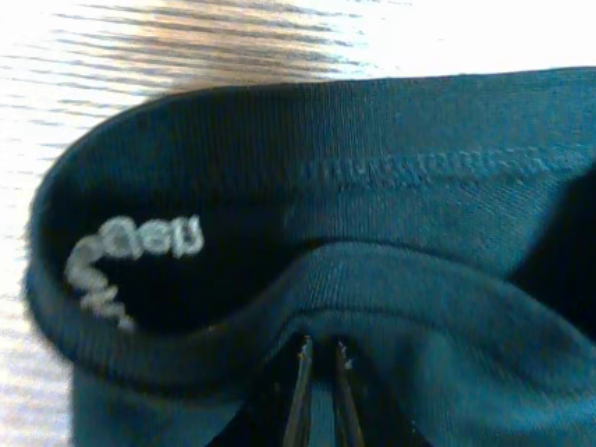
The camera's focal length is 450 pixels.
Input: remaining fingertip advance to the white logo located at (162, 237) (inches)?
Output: 0.4 in
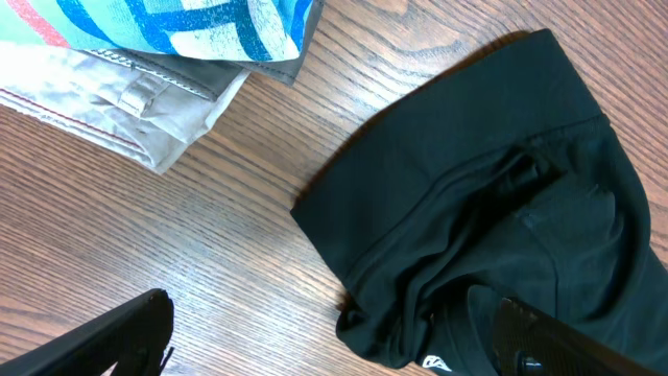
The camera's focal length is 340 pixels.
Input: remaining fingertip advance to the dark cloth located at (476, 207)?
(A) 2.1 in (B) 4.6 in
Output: B
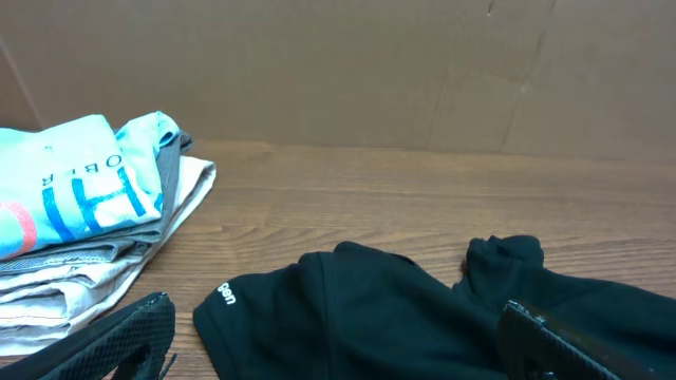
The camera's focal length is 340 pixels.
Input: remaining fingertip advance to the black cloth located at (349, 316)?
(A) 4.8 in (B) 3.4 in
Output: B
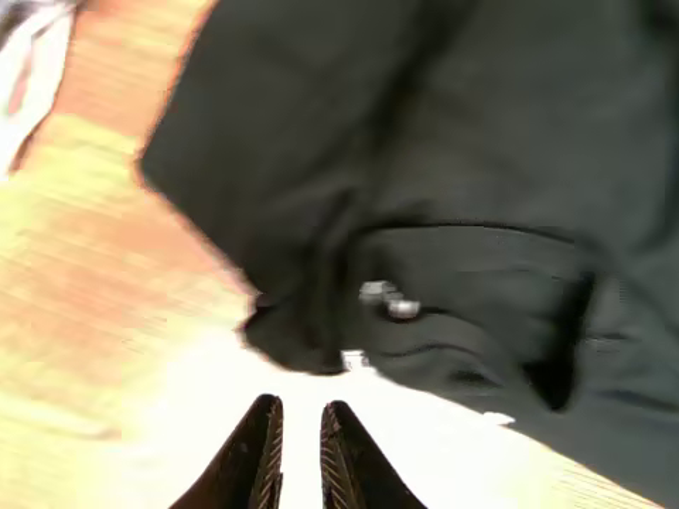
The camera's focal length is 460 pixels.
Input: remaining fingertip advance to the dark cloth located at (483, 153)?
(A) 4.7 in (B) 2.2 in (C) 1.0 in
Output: A
